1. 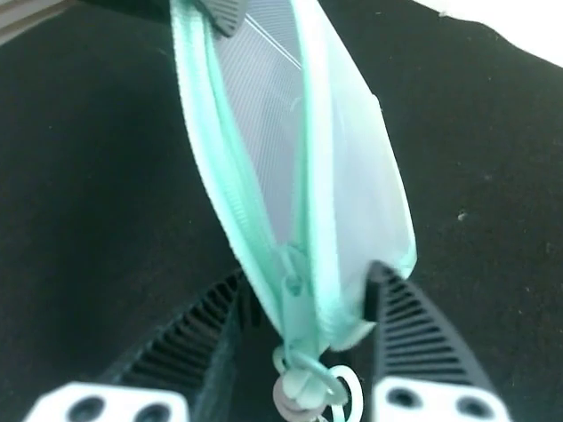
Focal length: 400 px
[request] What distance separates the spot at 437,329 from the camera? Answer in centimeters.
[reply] roughly 9.7 cm
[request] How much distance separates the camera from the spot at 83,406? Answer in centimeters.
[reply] roughly 7.4 cm
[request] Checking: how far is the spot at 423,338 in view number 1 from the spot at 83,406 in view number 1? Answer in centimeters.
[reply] roughly 7.2 cm
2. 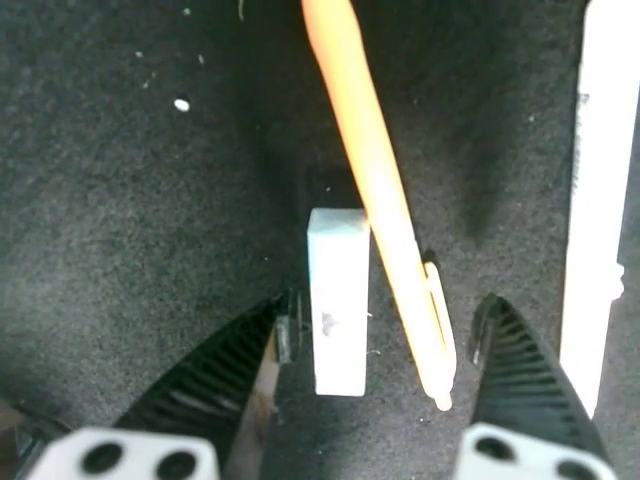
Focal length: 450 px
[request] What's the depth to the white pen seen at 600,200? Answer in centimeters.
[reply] roughly 14.5 cm
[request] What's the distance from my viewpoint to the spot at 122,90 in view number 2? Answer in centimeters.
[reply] roughly 13.6 cm
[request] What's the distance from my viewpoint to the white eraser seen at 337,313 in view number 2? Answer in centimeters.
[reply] roughly 15.4 cm
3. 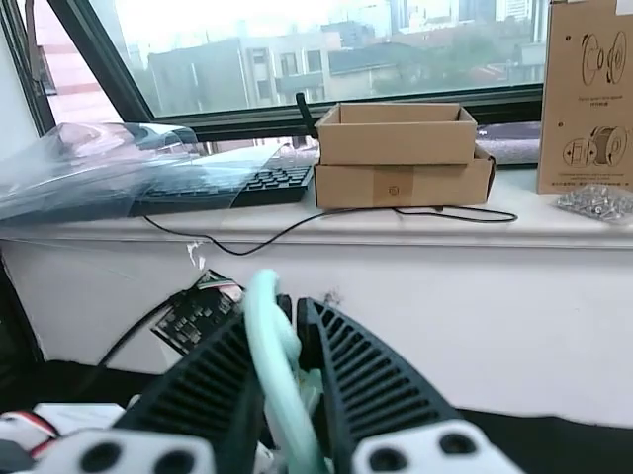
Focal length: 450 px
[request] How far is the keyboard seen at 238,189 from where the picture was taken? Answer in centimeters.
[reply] roughly 54.0 cm
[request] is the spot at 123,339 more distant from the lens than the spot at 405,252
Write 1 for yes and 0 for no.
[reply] 1
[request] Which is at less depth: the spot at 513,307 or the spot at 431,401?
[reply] the spot at 431,401
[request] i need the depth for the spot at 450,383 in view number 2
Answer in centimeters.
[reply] roughly 17.9 cm
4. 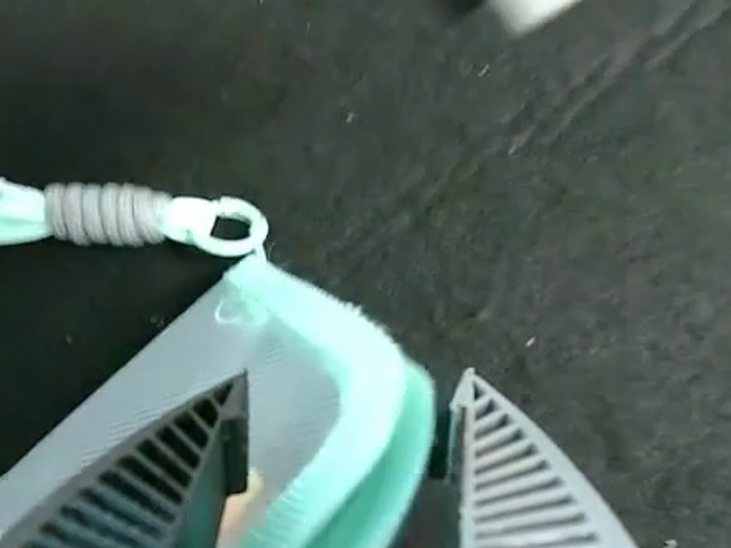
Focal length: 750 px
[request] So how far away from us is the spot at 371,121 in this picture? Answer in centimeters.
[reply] roughly 22.9 cm
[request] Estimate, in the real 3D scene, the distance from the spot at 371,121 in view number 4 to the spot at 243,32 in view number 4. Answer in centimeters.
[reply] roughly 4.8 cm
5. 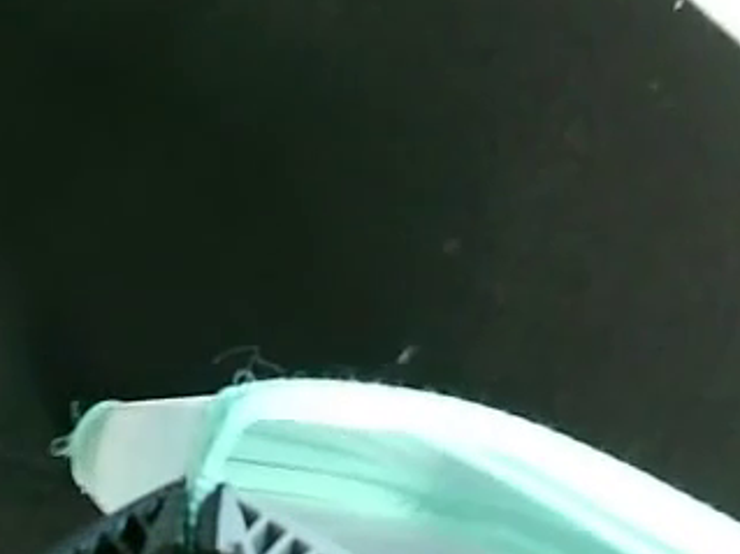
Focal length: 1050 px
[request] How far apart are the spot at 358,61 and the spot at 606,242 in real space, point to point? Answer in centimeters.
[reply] roughly 10.1 cm
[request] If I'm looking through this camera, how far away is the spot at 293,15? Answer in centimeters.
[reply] roughly 32.9 cm
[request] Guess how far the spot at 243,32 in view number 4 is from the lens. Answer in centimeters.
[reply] roughly 23.1 cm
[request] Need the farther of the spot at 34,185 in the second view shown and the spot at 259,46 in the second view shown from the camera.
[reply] the spot at 34,185 in the second view shown
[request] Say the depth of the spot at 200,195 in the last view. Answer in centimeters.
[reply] roughly 31.3 cm
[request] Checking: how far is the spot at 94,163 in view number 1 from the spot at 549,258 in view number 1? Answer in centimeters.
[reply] roughly 37.7 cm
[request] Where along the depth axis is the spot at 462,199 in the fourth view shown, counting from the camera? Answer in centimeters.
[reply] roughly 22.9 cm
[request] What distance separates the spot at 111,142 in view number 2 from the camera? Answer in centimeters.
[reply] roughly 14.4 cm
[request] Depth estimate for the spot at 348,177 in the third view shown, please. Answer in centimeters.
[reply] roughly 45.3 cm
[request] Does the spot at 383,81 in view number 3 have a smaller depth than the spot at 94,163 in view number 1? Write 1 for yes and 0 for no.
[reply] 0
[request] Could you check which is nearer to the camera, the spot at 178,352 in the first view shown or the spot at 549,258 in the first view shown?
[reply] the spot at 178,352 in the first view shown
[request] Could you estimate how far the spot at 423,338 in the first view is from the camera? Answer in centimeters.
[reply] roughly 9.4 cm
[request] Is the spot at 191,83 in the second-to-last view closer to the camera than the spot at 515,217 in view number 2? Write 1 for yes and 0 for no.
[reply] 0
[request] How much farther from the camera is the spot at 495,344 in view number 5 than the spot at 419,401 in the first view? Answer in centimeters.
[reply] 26.4 cm
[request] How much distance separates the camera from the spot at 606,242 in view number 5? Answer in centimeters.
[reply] roughly 35.8 cm
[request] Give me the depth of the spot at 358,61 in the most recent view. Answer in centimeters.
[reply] roughly 33.5 cm
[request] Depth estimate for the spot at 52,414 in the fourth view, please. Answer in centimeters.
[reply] roughly 22.0 cm
